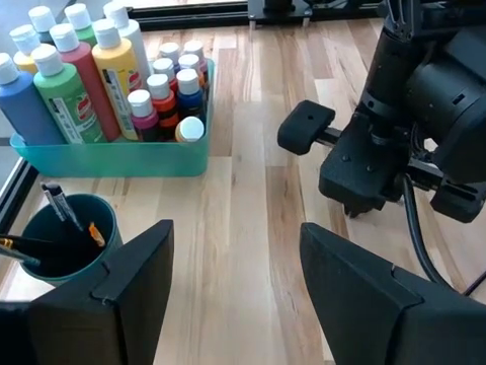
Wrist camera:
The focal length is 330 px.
Query: What vertical correction in the tool frame aligns the tool tip with the cup at pixel (66,243)? Give it in millimeters. Just the number. Count down as positive.
Result: 99
Query: How far laterally do the gripper fingers have to travel to be aligned with the cup at pixel (66,243)? Give it in millimeters. Just the number. Use signs: + is right.
Result: -144
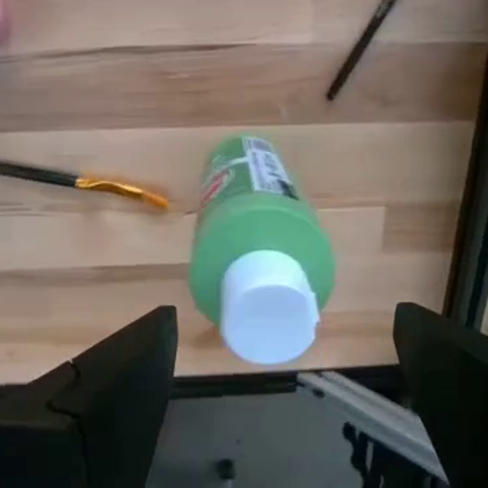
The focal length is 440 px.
Query: What vertical correction in the tool frame aligns the tool tip with the green bottle at pixel (251,232)? Give it in millimeters. Just the number. Use signs: + is down.
Result: -11
Query: How far laterally do the gripper fingers have to travel to be aligned with the orange-ferruled brush at pixel (115,186)? Give it in millimeters. Just the number. Use signs: + is right.
Result: -92
